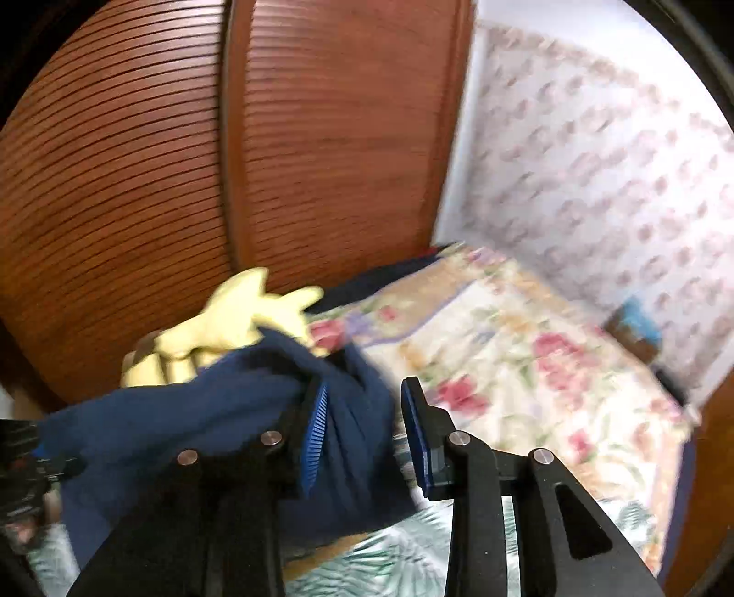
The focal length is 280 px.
[request] How far does the camera sit from the surface at (327,223)? In cm, please.
[reply] I'd estimate 85.9 cm.
[request] depth from camera for the surface at (380,284)
In cm, please.
[reply] Its depth is about 87.6 cm.
[request] Is the surface at (222,173) set back farther from the camera than the surface at (571,338)? Write 1 for yes and 0 for no.
[reply] 0
[request] Relative to the surface at (551,364), how far back does the surface at (375,242) sit? In cm, please.
[reply] It's 31.6 cm farther away.
[request] need distance the surface at (571,338) to the surface at (551,364)
In cm, please.
[reply] It's about 21.2 cm.
